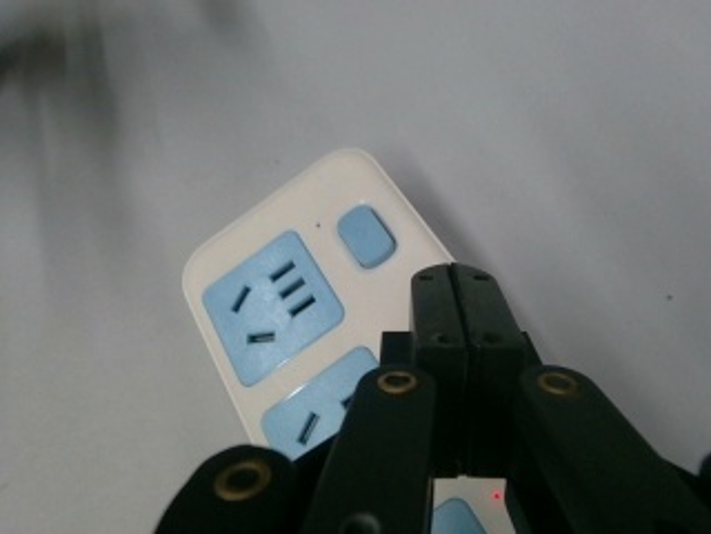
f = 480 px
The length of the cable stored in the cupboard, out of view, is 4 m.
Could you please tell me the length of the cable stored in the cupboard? The cable stored in the cupboard is 4 m long.
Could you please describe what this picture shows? A black robotic gripper is positioned above a white power strip with light blue sockets and a blue button, resting on a pale grey surface.
For a two-finger grasp, how wide is the blue switch button at column 363, row 236? My estimate is 12 millimeters.
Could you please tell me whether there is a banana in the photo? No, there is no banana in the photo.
